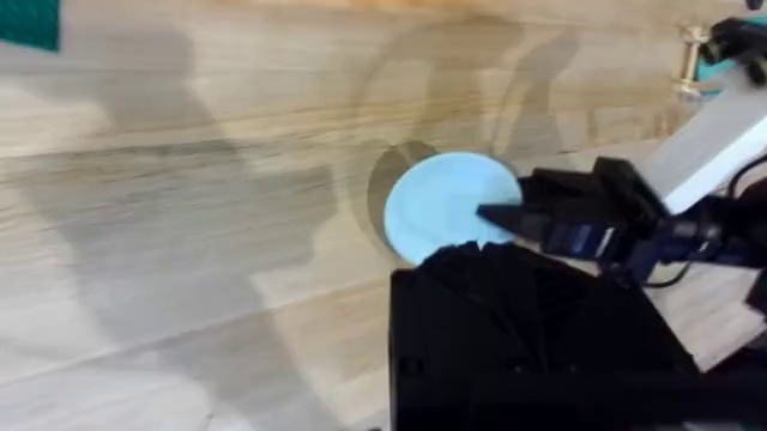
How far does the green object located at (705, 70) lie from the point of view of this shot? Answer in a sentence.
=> The green object located at (705, 70) appears at a camera distance of 0.61m.
